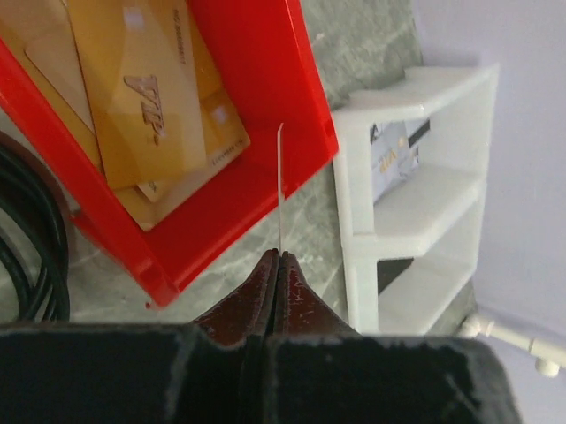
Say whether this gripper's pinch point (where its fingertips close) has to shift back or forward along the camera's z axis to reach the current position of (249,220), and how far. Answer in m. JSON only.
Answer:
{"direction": "forward", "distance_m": 0.069}

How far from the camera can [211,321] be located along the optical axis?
8.1cm

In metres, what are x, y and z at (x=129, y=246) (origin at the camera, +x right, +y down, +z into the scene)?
(-0.055, 0.013, 0.140)

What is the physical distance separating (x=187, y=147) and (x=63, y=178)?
0.304 feet

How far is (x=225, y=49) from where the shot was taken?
7.77 inches

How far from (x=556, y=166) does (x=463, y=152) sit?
0.104 metres

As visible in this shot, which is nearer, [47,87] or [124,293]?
[47,87]

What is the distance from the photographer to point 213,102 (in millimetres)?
216

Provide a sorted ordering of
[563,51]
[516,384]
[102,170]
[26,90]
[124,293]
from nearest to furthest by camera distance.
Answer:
[26,90] < [102,170] < [124,293] < [563,51] < [516,384]

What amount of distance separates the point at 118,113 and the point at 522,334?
0.818 m

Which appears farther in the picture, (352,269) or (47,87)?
(352,269)

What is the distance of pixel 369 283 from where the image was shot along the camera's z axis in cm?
35.1

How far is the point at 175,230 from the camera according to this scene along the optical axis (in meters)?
0.212

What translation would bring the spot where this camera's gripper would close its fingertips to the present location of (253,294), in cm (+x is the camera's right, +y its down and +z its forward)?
(-0.7, 0.3, -5.2)

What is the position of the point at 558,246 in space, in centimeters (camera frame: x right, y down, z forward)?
(36.7, 4.5, 48.9)

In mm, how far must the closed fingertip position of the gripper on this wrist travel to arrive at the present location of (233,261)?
139

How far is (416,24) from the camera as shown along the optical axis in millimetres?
364

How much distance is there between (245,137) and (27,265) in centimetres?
13.4

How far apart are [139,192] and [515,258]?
22.88 inches

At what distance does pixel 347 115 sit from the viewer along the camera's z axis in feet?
0.893

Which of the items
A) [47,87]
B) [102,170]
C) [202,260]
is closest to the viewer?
[47,87]

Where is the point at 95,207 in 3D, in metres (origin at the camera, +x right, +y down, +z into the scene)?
(-0.062, -0.002, 0.129)

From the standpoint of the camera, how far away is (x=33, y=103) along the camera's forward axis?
0.109 meters

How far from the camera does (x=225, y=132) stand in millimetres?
227

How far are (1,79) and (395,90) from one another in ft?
0.934

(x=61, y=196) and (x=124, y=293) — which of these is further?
(x=124, y=293)

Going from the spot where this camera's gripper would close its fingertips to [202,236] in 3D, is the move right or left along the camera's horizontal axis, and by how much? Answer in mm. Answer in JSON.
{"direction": "left", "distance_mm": 43}
